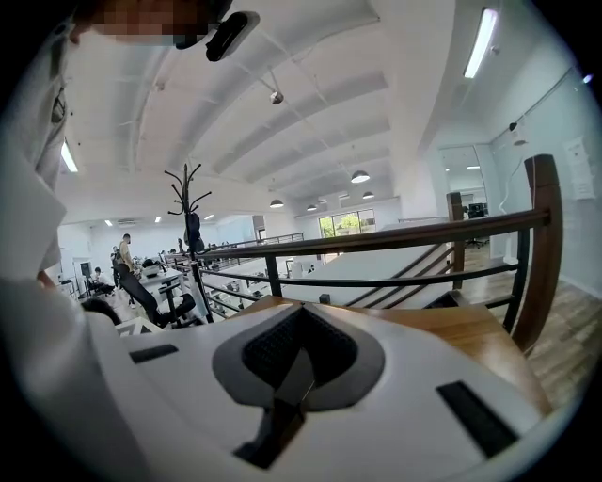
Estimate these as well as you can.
Relative to the camera, the point at x=382, y=123 sits at a depth of 3.19 meters.
The point at x=196, y=285 and the point at x=225, y=176 differ in depth, and the closer of them is the point at x=196, y=285.
The point at x=296, y=162 sits 4.92 meters from the camera.
Measured in 3D, the distance from the point at x=296, y=162 to the point at x=308, y=194 is 1.91 meters.
